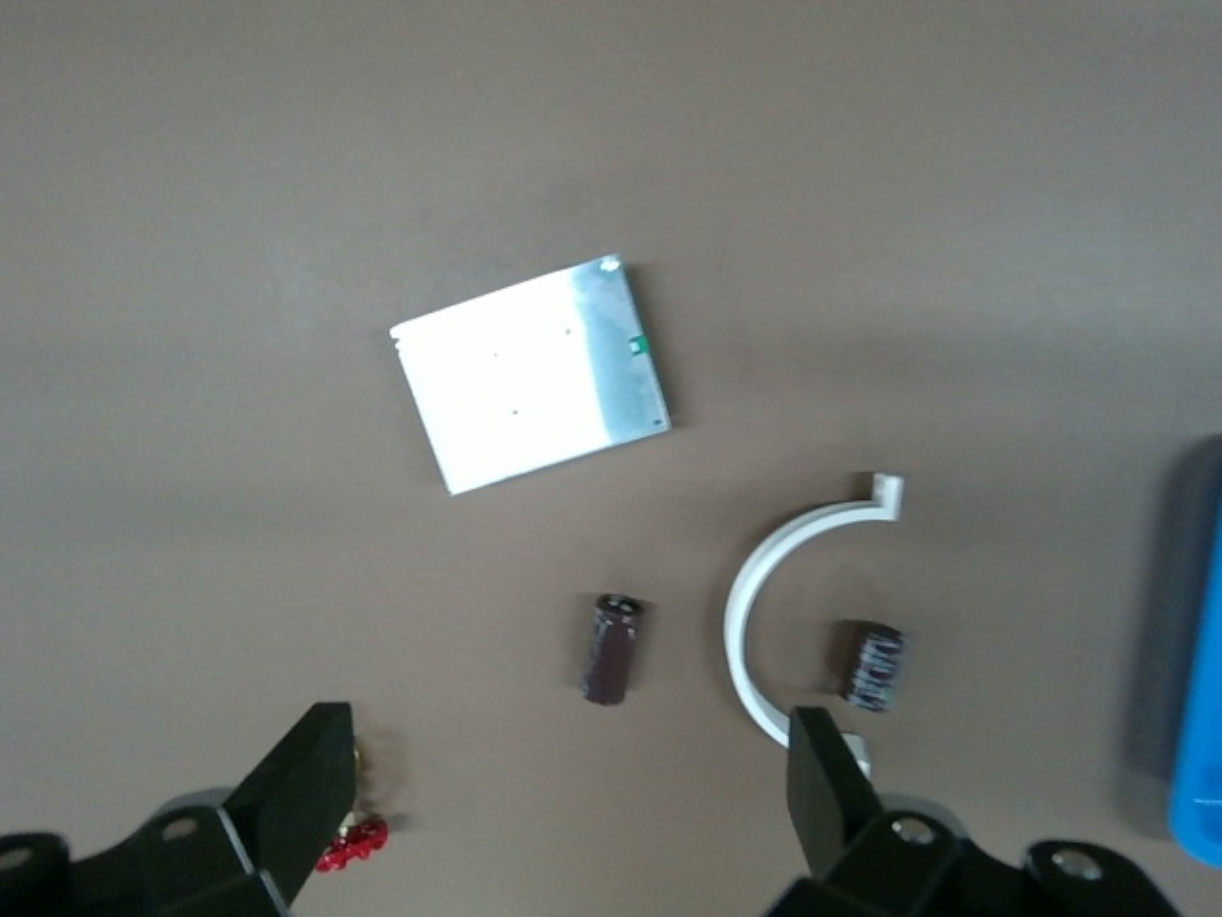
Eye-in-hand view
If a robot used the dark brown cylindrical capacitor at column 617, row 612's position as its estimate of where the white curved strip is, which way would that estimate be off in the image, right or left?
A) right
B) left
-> B
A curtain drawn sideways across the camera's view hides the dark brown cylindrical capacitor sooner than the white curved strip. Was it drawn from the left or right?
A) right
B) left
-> B
